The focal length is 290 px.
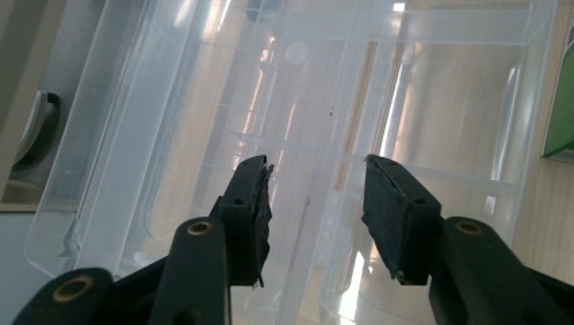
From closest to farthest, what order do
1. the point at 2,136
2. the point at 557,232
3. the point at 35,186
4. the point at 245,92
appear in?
the point at 557,232 → the point at 245,92 → the point at 2,136 → the point at 35,186

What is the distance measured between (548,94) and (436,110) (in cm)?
8.8

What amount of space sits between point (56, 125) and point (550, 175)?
1.822 metres

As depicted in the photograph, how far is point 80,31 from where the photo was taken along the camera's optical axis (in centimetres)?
149.8

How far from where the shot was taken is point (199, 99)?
392 millimetres

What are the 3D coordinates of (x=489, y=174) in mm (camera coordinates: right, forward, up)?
(177, 256, -10)

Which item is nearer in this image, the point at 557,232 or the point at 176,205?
the point at 557,232

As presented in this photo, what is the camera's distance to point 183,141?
1.276 feet

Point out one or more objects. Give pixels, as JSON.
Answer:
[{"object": "transparent lid", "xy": [318, 102]}]

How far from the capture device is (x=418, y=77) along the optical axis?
0.292m

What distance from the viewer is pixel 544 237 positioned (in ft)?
0.773

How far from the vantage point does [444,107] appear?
27.8 centimetres

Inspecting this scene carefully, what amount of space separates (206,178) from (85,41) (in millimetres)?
1566

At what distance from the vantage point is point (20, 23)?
95.4 cm

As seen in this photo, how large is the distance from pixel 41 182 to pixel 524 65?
71.92 inches

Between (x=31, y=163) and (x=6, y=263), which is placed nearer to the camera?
(x=6, y=263)

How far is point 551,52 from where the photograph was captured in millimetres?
255

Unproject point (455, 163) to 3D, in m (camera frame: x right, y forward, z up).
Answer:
(0.154, 0.268, -0.001)
